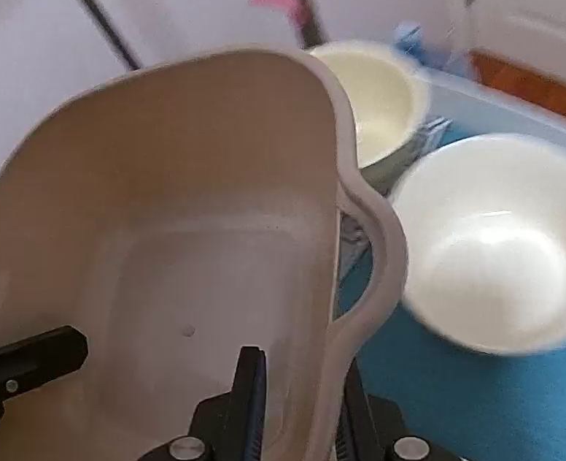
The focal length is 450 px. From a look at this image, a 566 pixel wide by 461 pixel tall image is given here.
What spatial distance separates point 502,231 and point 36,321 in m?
0.233

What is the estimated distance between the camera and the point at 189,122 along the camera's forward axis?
0.155m

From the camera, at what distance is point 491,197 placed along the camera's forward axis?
0.739ft

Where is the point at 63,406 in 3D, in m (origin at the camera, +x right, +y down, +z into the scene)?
(-0.086, 0.068, 0.152)

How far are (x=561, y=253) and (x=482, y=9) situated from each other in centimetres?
117.0

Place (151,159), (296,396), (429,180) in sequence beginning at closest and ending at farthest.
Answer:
(296,396)
(151,159)
(429,180)

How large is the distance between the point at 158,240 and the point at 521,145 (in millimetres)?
185

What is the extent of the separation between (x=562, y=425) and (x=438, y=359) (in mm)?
77

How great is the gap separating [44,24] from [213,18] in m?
0.277

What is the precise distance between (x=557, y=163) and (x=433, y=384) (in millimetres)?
132

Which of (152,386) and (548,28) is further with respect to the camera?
(548,28)

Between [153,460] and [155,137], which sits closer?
[153,460]

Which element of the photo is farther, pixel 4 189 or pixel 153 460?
pixel 4 189

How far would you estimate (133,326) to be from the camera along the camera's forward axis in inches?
6.96

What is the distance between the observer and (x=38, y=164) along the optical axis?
0.515 ft

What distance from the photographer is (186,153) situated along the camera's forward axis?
0.166 meters

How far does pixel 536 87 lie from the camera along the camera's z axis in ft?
3.630

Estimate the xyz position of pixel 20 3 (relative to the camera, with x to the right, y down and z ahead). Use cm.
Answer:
(-33.3, -28.9, 44.6)

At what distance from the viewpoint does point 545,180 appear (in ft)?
0.673

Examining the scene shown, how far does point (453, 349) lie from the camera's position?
0.219 metres

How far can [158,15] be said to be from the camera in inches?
23.49

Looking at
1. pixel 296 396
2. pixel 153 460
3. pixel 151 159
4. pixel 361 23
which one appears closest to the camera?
pixel 153 460

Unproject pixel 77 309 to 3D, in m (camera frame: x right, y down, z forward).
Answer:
(-0.088, 0.033, 0.176)
